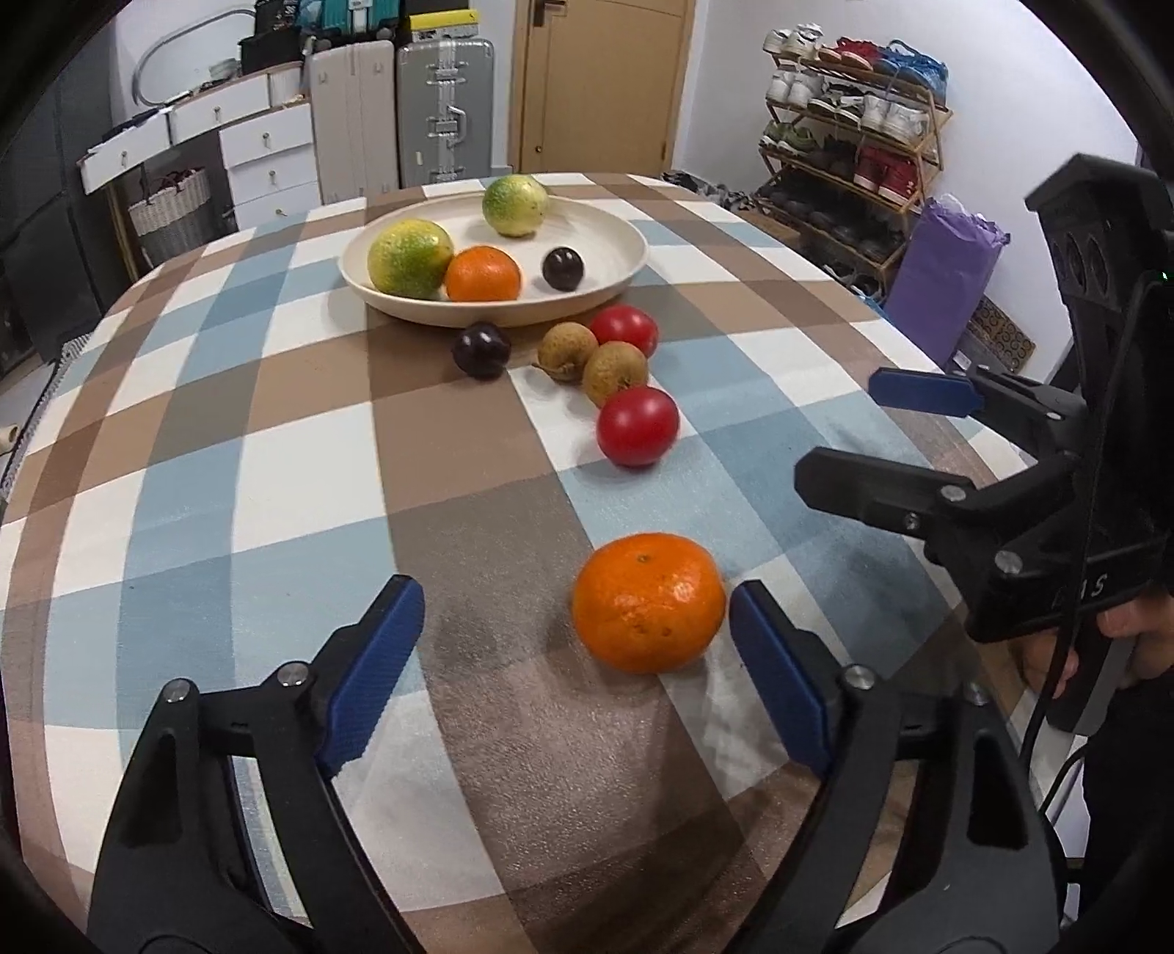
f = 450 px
Q: If an editor dragged the two together until they overlapped, respecting occlusion by depth, which of the mandarin at [648, 602] or the dark plum would stay fully visible?
A: The mandarin
Q: If you cropped rows off the bottom of the photo one at a time, which of the dark plum or the mandarin at [648, 602] would disappear first?
A: The mandarin
